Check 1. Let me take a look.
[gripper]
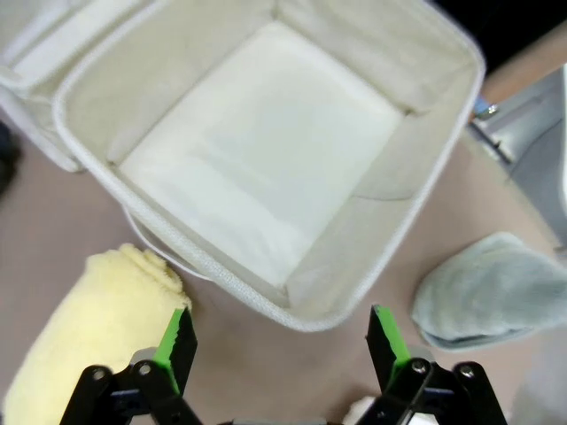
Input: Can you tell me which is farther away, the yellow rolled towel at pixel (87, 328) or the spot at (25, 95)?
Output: the yellow rolled towel at pixel (87, 328)
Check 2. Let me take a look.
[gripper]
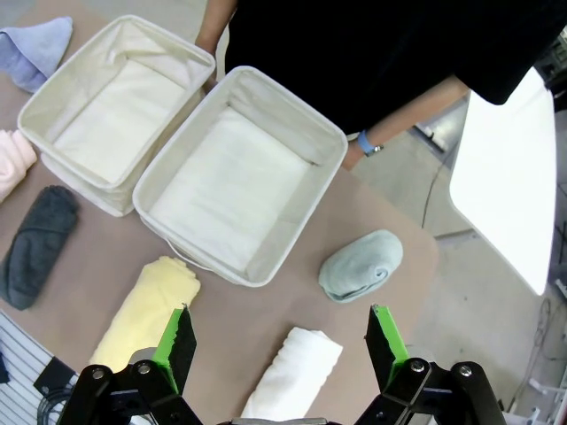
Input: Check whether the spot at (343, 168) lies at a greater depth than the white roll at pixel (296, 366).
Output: yes
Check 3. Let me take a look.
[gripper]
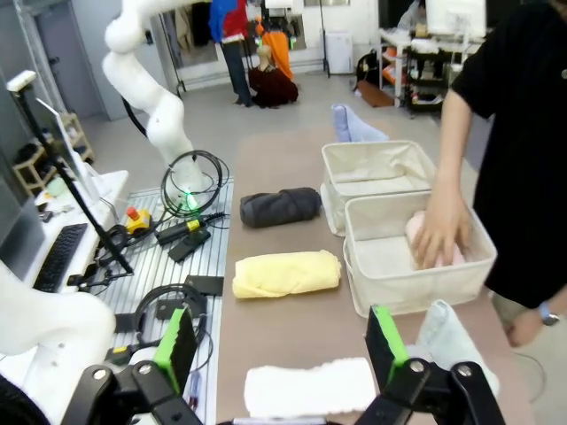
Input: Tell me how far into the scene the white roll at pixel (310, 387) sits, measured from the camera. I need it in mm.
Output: about 471 millimeters
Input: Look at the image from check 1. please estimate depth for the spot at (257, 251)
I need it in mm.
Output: about 283 millimeters
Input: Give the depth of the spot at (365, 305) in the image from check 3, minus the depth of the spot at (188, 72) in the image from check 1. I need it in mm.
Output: 316 millimeters
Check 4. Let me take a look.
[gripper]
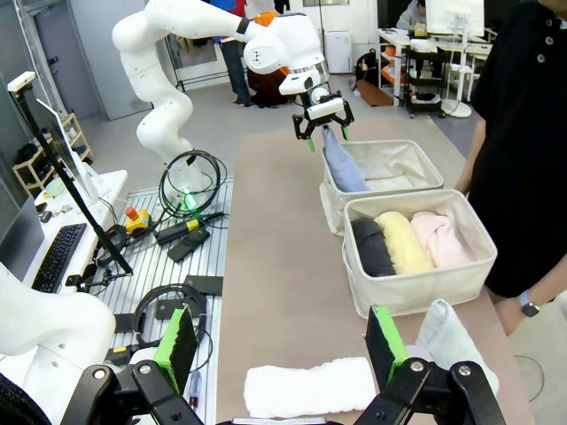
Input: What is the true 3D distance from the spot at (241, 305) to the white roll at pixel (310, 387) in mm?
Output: about 265 millimeters
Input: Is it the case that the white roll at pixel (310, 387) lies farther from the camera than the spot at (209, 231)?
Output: no
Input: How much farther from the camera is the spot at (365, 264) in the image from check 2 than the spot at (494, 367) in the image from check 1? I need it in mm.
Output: 134 millimeters
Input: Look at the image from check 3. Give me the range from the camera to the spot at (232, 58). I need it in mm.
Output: about 3292 millimeters
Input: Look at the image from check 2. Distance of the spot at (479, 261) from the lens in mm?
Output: about 1984 millimeters
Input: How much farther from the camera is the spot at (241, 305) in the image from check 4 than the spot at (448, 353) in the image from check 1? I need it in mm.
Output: 373 millimeters
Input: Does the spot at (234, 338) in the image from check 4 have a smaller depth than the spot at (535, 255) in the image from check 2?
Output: yes
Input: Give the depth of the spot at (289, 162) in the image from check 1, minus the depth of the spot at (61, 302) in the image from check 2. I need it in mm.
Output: -127 millimeters
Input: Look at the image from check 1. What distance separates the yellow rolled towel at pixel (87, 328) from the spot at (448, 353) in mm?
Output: about 352 millimeters
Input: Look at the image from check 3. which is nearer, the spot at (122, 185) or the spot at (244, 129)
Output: the spot at (122, 185)
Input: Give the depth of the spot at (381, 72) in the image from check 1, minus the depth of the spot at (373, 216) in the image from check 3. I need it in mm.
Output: -397 millimeters
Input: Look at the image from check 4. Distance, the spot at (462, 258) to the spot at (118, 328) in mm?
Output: about 912 millimeters
